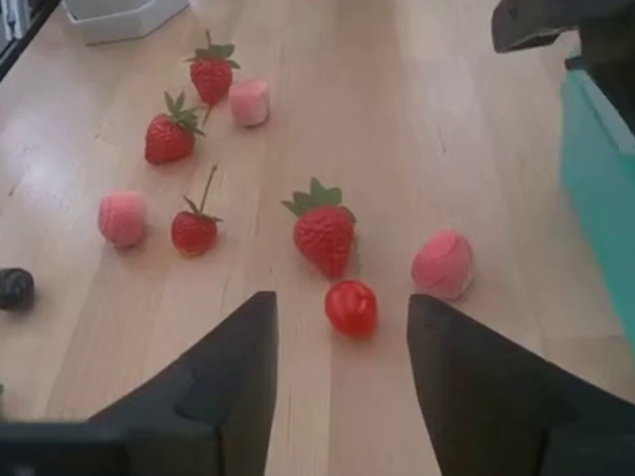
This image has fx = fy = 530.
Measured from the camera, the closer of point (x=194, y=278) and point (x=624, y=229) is point (x=624, y=229).
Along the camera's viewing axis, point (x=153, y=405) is 6.2cm out.
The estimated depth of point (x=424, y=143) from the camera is 33.6cm.
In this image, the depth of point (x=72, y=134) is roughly 41.4cm.
